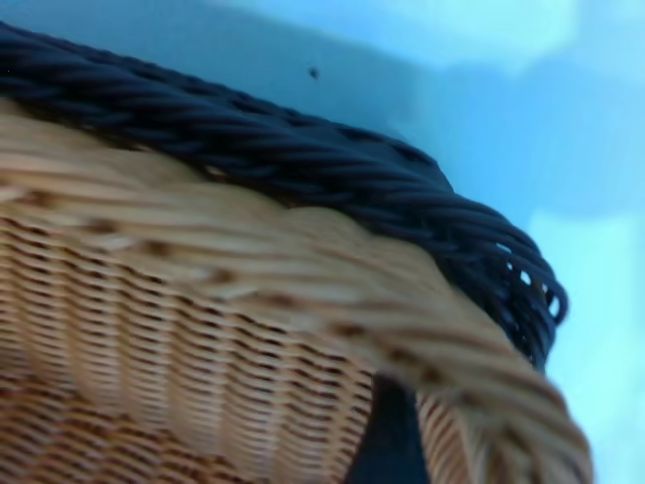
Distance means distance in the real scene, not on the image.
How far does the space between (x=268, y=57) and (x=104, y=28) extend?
0.072 metres

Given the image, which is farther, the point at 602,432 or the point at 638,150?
the point at 602,432

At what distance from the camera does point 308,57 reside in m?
0.251

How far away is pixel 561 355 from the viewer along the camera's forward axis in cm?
28.7

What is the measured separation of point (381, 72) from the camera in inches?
9.75

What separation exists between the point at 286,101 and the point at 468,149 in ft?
0.256

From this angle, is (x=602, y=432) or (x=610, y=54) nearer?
(x=610, y=54)

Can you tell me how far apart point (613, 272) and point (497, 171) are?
0.067m

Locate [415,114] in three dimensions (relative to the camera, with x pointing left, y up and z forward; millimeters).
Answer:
(-40, 55, 251)

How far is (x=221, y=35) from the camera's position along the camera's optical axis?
255 mm

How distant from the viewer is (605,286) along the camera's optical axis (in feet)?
0.873

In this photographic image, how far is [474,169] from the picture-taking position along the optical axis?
25.5 centimetres

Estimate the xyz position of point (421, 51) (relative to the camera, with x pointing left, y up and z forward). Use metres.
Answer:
(-0.041, 0.077, 0.242)

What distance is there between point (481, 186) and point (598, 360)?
10.0cm

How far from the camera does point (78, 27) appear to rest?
0.868 ft

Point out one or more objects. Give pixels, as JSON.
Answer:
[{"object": "brown weave", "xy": [201, 303]}]

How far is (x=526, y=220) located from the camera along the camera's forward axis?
260 millimetres
